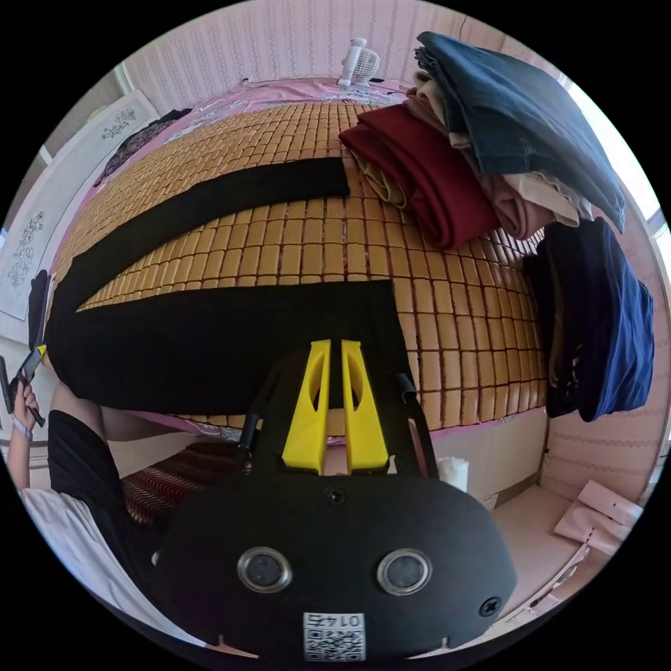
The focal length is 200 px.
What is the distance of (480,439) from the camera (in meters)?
0.732

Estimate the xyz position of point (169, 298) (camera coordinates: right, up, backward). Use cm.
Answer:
(-23.0, 5.9, -20.5)

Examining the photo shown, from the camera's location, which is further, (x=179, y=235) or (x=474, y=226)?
(x=179, y=235)

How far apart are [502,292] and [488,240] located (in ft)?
0.317

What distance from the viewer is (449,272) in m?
0.227

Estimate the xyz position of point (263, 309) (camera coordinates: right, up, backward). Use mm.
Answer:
(-82, 36, -206)

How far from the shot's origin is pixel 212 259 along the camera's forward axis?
0.223 meters

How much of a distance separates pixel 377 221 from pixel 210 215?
259 millimetres

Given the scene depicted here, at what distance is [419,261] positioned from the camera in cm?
22.9

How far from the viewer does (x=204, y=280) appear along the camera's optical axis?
217 mm

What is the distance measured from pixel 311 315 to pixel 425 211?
0.190 meters

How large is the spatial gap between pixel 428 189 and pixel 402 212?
6.9cm

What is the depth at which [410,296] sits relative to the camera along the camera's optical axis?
220 millimetres

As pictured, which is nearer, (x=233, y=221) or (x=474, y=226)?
(x=474, y=226)

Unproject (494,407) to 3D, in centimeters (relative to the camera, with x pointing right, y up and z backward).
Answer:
(20.3, -8.5, -19.6)

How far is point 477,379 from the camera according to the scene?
0.661 ft

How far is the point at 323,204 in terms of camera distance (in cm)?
24.2

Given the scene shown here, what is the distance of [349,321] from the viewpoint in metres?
0.209

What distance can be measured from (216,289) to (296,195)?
7.00 inches

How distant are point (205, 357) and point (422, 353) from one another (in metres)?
0.247
